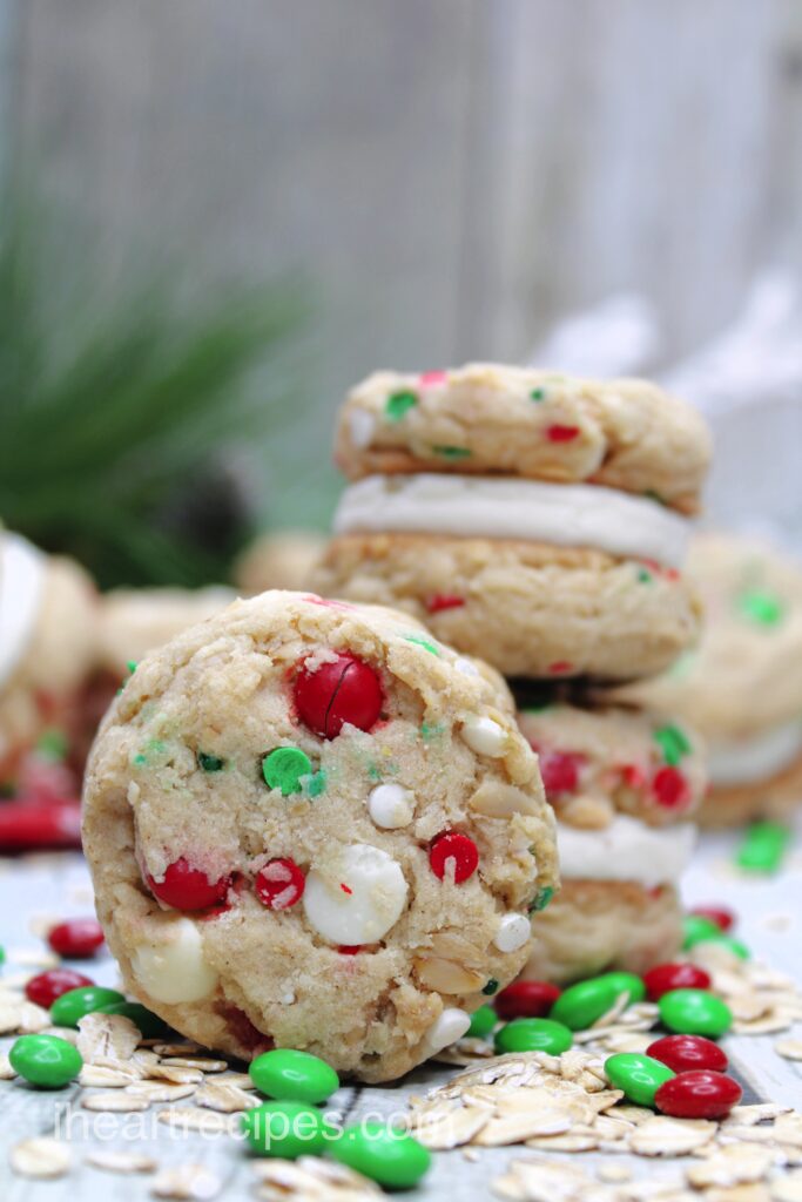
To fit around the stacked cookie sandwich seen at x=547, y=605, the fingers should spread 0.064 meters.
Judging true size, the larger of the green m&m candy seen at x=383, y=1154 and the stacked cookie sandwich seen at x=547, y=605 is the stacked cookie sandwich.
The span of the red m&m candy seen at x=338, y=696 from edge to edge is 0.013 meters.
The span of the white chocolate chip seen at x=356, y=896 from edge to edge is 0.013 meters.
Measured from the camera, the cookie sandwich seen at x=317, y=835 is 0.298 meters away.
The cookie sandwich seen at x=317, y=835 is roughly 0.071 meters across.
